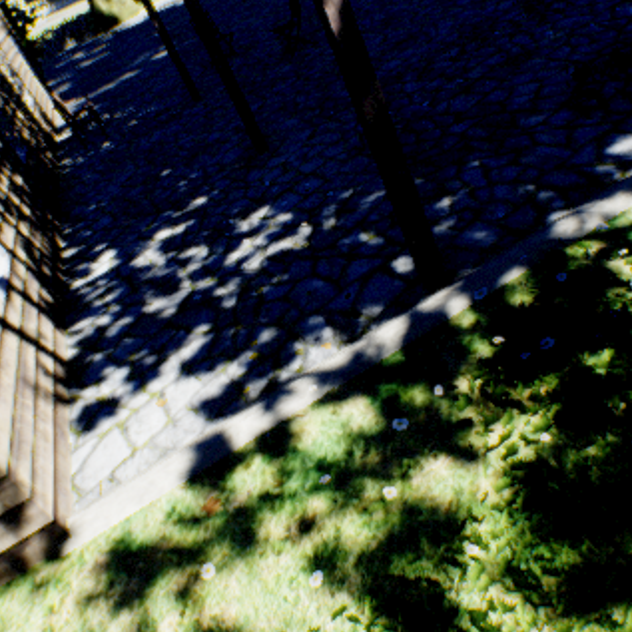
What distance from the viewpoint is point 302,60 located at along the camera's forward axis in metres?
12.1

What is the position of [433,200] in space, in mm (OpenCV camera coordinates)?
(1117, -1109, 5995)

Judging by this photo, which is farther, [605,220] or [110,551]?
[605,220]

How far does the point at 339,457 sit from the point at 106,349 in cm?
318

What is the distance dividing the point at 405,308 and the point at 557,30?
5.44m

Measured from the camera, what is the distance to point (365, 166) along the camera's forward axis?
718 cm

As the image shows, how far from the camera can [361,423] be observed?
4171 mm

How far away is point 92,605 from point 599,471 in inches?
118

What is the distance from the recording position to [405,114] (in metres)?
7.91

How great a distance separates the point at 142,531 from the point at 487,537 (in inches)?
87.5

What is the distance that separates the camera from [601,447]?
335cm

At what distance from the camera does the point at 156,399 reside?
5283mm

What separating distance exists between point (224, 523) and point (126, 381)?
83.7 inches

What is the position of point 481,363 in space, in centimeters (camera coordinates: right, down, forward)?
(106, 30, 411)

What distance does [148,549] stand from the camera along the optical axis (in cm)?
408

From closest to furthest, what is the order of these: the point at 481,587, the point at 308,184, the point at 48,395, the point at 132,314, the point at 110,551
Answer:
the point at 481,587 < the point at 110,551 < the point at 48,395 < the point at 132,314 < the point at 308,184

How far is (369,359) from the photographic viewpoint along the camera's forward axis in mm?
4578

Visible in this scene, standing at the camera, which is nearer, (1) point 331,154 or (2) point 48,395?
(2) point 48,395

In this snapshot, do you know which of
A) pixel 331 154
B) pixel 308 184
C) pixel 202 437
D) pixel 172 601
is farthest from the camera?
pixel 331 154

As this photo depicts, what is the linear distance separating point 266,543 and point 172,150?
27.6 feet

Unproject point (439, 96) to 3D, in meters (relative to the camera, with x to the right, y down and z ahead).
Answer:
(1.57, -2.79, 7.93)

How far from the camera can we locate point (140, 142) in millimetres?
12005

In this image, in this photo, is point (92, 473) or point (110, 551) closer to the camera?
point (110, 551)
